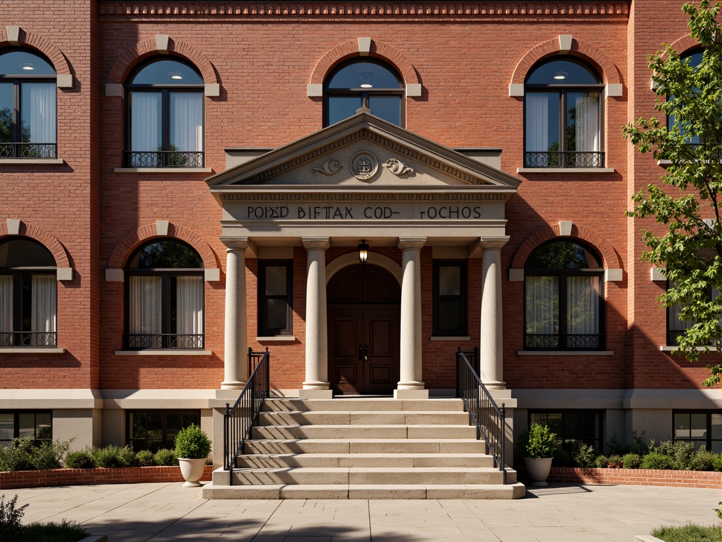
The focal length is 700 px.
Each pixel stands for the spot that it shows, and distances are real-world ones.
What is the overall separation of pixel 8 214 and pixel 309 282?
22.4ft

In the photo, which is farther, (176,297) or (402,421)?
(176,297)

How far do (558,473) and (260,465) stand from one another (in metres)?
5.90

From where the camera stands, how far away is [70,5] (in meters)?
15.3

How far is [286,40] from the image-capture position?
51.7ft

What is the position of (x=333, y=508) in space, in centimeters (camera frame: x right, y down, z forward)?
(-41, 361, 1059)

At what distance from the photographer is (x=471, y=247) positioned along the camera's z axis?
596 inches

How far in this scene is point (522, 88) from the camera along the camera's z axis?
1557 centimetres

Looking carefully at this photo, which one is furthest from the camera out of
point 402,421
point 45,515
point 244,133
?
point 244,133

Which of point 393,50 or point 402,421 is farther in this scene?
point 393,50

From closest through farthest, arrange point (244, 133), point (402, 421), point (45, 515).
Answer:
point (45, 515) < point (402, 421) < point (244, 133)

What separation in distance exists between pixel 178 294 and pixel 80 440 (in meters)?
3.65

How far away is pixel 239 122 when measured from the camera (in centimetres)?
1561

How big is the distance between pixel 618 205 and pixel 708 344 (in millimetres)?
5033

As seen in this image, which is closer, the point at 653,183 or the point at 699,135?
the point at 699,135

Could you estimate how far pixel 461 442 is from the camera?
12.6 meters

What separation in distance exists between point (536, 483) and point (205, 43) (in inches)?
462

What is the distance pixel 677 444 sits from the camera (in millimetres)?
13995

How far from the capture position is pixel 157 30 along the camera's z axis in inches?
617

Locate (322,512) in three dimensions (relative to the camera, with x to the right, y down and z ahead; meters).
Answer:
(-0.57, 3.56, 10.25)

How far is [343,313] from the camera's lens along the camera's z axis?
15.9 m

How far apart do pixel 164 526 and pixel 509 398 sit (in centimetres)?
686

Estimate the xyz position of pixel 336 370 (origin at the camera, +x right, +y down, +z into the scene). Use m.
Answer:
(-0.55, 2.26, 15.78)
